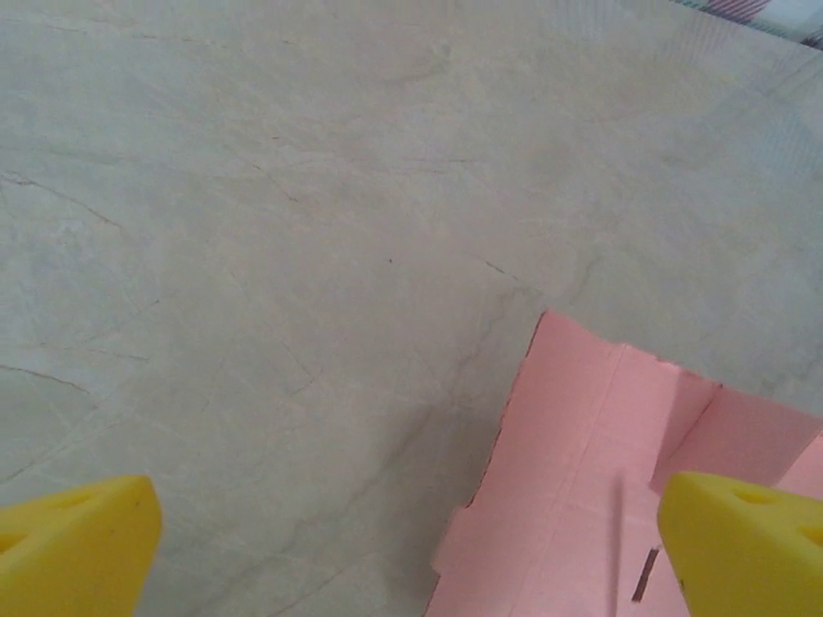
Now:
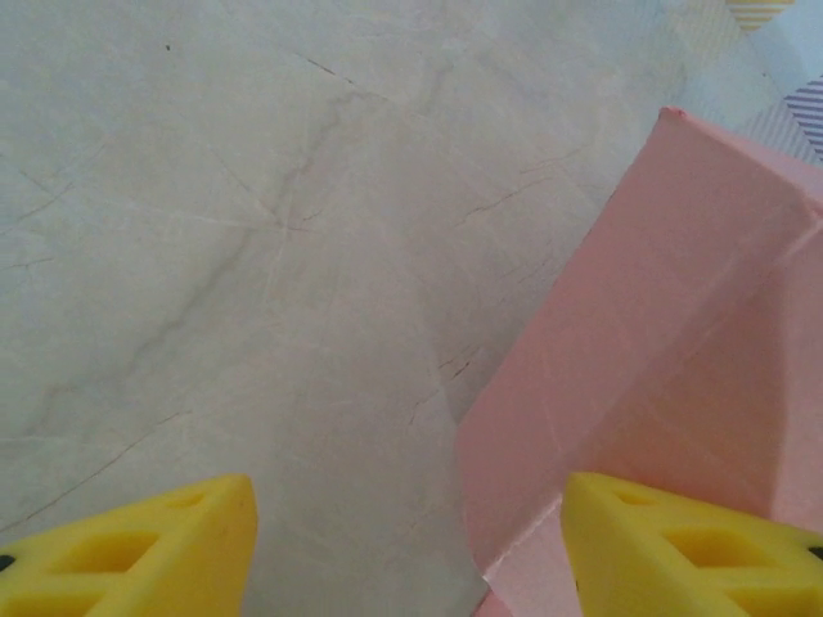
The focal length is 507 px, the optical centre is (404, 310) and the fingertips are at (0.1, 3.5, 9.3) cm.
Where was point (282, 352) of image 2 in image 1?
[444, 511]
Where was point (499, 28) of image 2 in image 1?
[646, 218]
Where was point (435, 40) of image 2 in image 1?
[588, 235]
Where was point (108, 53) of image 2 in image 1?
[353, 268]
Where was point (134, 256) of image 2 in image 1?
[354, 425]
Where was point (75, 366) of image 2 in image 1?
[312, 506]
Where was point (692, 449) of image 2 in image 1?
out of view
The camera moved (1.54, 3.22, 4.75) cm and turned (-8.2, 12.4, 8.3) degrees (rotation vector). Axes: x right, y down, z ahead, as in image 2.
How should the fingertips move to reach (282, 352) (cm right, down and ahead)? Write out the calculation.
In image 1: (444, 511)
Lens distortion: small
With the camera's turn undone = (444, 511) rotated by (8.2, -12.4, -8.3) degrees = (357, 432)
Shift in y = 432 - 352 = 80 px
Pixels from centre = 432 - 310 = 122 px
Depth = (focal length * move down - pixels from centre * move ahead) / shift = (507 * 3.22 - 122 * 4.75) / 80 = (1632.54 - 579.5) / 80 = 1053.04 / 80 = 13.2 cm
Right of the camera = (x - centre x) * depth / focal length = (282 - 404) * 13.2 / 507 = -3.2 cm
Down from the camera = (y - centre y) * depth / focal length = (352 - 310) * 13.2 / 507 = 1.1 cm
Offset = (right, down, depth) - fingertips = (-3.2, 1.1, 13.2) - (0.1, 3.5, 9.3) = (-3.3, -2.4, 3.9) cm
Would closing now pinch that exact spot? no
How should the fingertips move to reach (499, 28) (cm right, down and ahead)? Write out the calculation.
In image 1: (646, 218)
Lens distortion: small
With the camera's turn undone = (646, 218) rotated by (8.2, -12.4, -8.3) degrees = (509, 125)
Shift in y = 125 - 28 = 97 px
Pixels from centre = 125 - 310 = -185 px
Depth = (focal length * move down - pixels from centre * move ahead) / shift = (507 * 3.22 - (-185) * 4.75) / 97 = (1632.54 - (-878.75)) / 97 = 2511.29 / 97 = 25.9 cm
Right of the camera = (x - centre x) * depth / focal length = (499 - 404) * 25.9 / 507 = 4.9 cm
Down from the camera = (y - centre y) * depth / focal length = (28 - 310) * 25.9 / 507 = -14.4 cm
Offset = (right, down, depth) - fingertips = (4.9, -14.4, 25.9) - (0.1, 3.5, 9.3) = (4.8, -17.9, 16.6) cm
Would closing now pinch that exact spot? no
